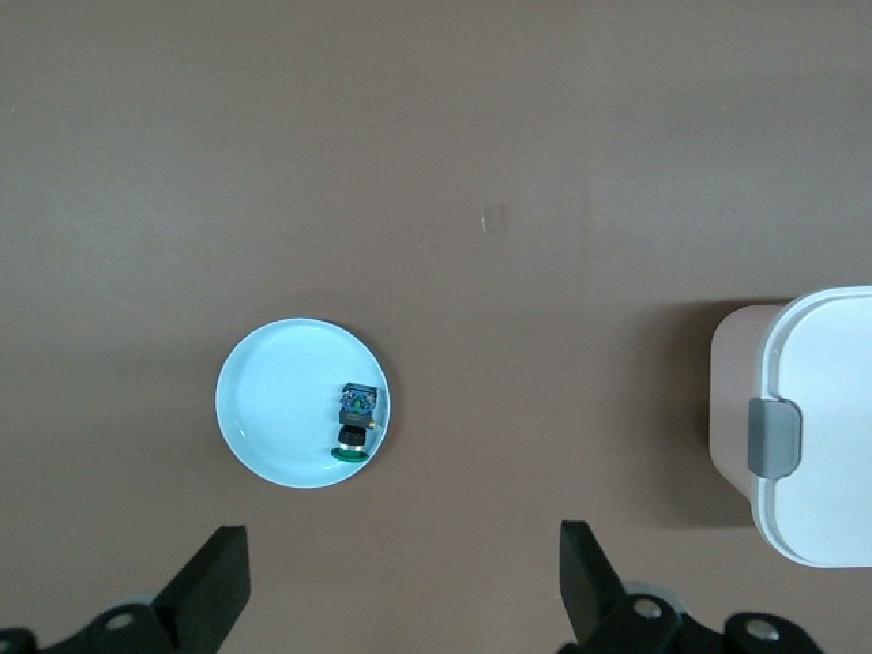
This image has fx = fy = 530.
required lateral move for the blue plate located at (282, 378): left
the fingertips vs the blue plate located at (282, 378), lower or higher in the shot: lower
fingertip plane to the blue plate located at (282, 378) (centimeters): 40.4
